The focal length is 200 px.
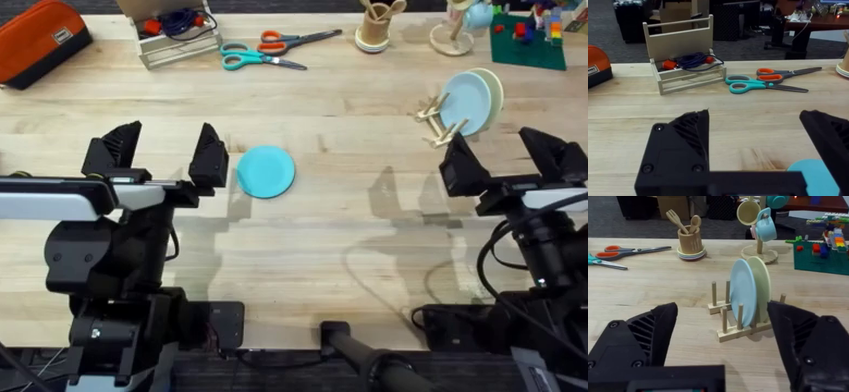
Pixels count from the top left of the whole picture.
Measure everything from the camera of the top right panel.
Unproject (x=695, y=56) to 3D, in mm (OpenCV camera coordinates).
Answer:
(-67, -118, 580)

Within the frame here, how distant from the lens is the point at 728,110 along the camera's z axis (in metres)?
0.461

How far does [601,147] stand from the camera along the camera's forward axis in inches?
14.50

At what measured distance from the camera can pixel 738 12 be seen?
9.665 feet

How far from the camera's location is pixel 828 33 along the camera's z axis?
307.5 cm

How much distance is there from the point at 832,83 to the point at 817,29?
1.025m

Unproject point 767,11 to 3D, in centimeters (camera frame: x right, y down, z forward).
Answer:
(79.6, -141.5, 338.0)

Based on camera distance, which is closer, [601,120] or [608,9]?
[601,120]

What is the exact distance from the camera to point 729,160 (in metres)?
0.352

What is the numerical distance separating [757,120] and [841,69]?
0.321 metres

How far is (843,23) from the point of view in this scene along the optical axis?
1.360 metres

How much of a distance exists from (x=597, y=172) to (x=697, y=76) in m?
0.330

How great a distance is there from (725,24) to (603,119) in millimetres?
2862

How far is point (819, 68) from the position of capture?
2.020 ft

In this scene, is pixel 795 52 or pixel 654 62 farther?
pixel 795 52

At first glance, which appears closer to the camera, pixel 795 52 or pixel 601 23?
pixel 795 52

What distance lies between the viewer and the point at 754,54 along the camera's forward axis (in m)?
2.770

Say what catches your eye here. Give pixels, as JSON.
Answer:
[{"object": "plate", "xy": [806, 177]}]
